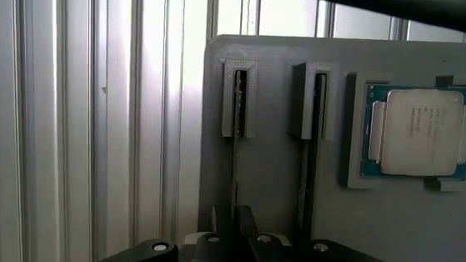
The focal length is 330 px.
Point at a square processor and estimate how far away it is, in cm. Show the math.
Pixel: (418, 127)
Edge pixels: (415, 175), (418, 89)
Span in pixels = sqrt((418 - 415)^2 + (175 - 89)^2) = 86 px
Actual span ≈ 4.3 cm
Depth = focal length * actual span / span in pixels = 330 * 4.3 / 86 = 16.5 cm
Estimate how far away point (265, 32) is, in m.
0.172
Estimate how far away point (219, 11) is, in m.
0.171
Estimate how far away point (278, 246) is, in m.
0.111
